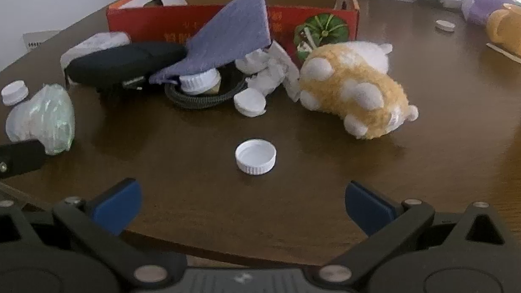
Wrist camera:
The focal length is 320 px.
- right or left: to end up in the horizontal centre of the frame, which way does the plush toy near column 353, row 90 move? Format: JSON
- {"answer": "left"}
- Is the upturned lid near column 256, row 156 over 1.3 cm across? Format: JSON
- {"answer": true}
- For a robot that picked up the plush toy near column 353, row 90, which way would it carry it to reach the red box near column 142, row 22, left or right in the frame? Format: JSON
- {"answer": "left"}
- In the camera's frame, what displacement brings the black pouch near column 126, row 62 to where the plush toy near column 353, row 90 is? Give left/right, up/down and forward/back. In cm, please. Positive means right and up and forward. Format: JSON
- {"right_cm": 20.5, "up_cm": -3.1, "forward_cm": -5.6}
